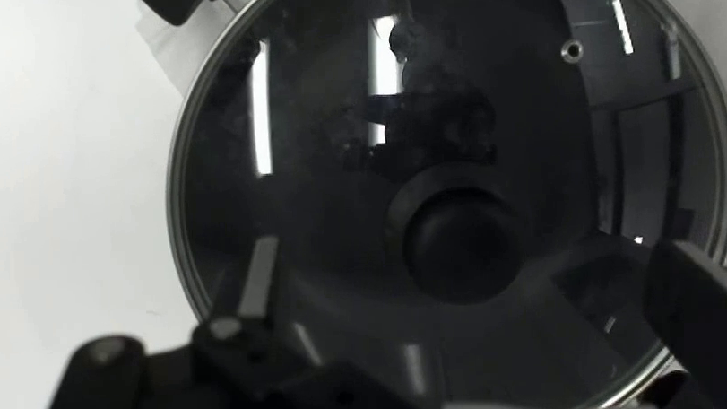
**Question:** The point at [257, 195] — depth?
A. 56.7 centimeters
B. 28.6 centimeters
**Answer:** B

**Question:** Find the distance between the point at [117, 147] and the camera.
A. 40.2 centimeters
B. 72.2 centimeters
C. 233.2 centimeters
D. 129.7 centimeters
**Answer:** A

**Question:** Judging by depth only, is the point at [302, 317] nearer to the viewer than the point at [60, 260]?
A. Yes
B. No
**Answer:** A

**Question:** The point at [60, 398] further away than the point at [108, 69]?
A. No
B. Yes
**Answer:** A

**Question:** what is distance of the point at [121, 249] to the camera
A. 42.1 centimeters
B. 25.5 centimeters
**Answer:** A

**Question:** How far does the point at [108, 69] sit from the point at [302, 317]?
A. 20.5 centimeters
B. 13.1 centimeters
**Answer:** A

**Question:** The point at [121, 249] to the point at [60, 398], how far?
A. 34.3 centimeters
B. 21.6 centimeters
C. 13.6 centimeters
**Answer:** A

